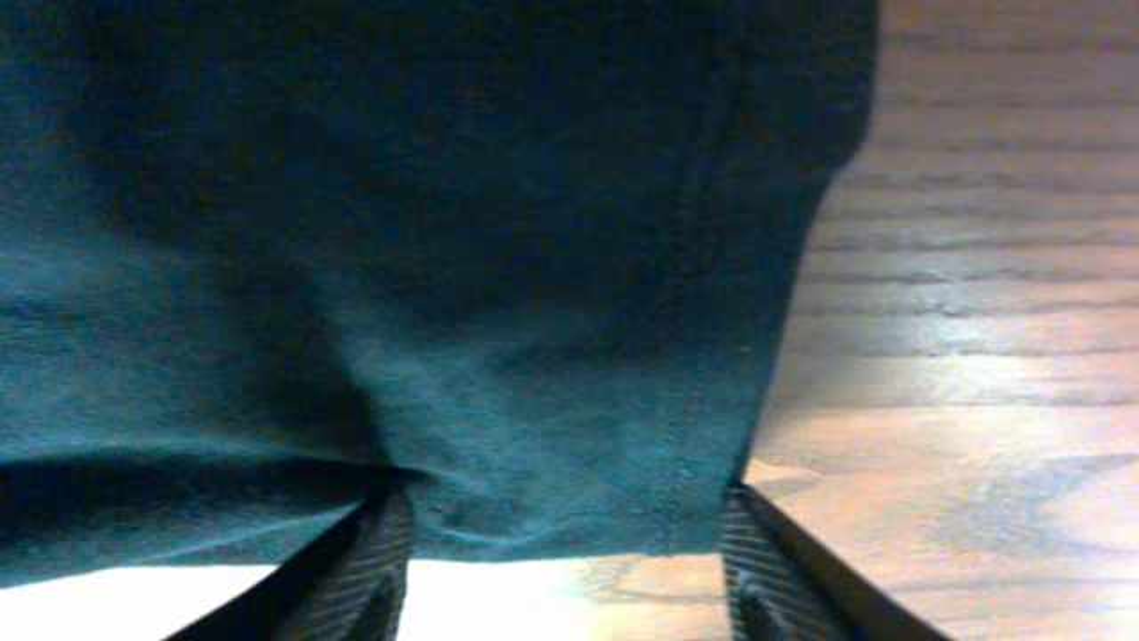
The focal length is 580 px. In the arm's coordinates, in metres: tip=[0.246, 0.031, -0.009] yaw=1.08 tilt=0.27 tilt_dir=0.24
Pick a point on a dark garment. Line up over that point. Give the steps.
Dark garment: pixel (404, 228)
Where the gripper would land: (557, 503)
Error right in the picture: about -0.018 m
Error up in the picture: about 0.052 m
Picture right, in the arm's axes = (cos(yaw), sin(yaw)) = (cos(1.08), sin(1.08)) = (0.471, 0.882)
Picture up, in the arm's axes = (-sin(yaw), cos(yaw)) = (-0.882, 0.471)
Move = error right * picture right + error up * picture up = -0.018 * (0.471, 0.882) + 0.052 * (-0.882, 0.471) = (-0.054, 0.009) m
New position = tip + move = (0.246, 0.031) + (-0.054, 0.009) = (0.192, 0.040) m
Distance to move = sqrt((-0.054)^2 + 0.009^2) = 0.055 m
Already lined up (within 0.02 m)? 0.055 >= 0.02, so no
